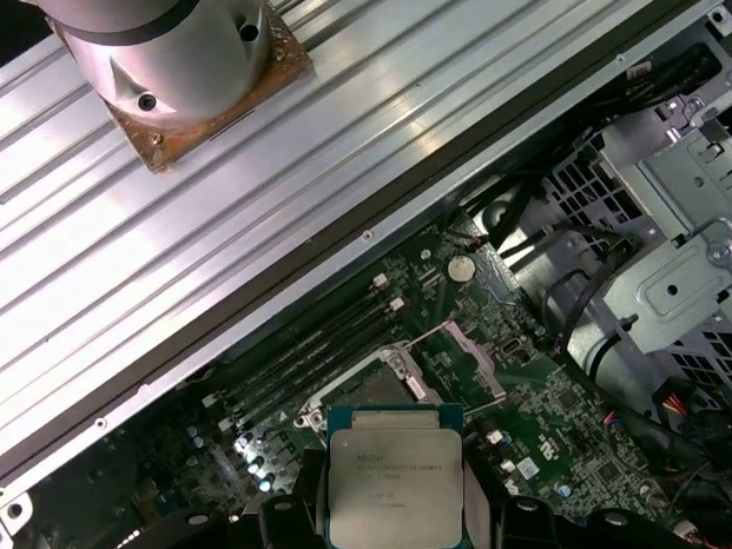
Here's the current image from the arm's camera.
The camera depth at point 470,140 is 20cm.
The depth of the cpu at 394,470 is 14cm.
The segment joining the cpu at 394,470 and point 477,94 has a length of 33cm.
